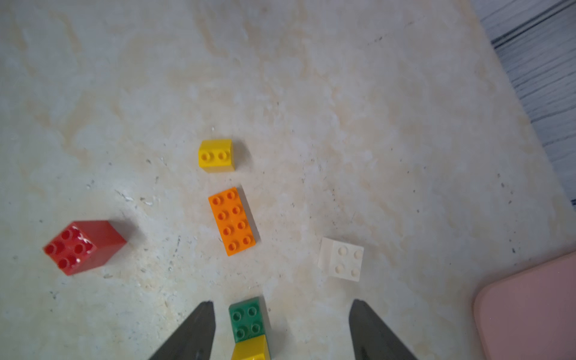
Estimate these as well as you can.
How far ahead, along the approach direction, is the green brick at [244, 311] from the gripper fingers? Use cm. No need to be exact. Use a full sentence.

Projected onto the approach axis, the distance from the fingertips to the green brick at [244, 311] comes to 7 centimetres.

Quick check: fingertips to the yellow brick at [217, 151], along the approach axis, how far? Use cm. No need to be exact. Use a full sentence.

Ignoring sideways offset, the yellow brick at [217, 151] is ahead of the fingertips along the tool axis by 13 centimetres.

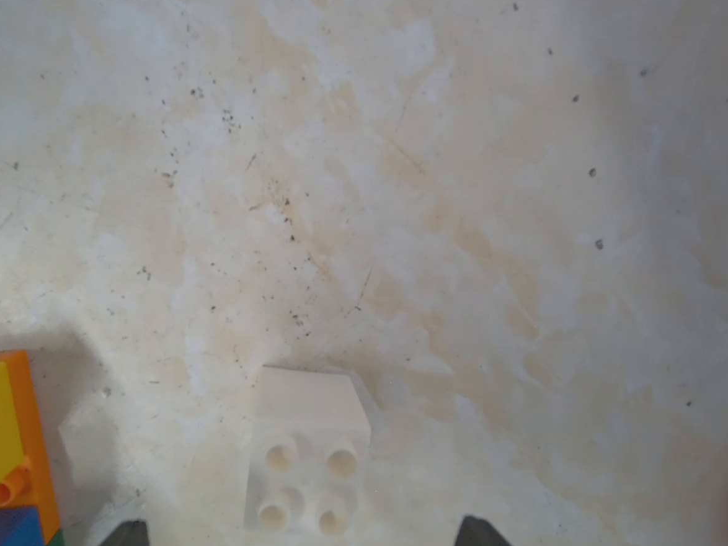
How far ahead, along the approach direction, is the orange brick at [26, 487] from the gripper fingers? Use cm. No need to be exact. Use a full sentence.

Projected onto the approach axis, the distance from the fingertips to the orange brick at [26, 487] comes to 3 centimetres.

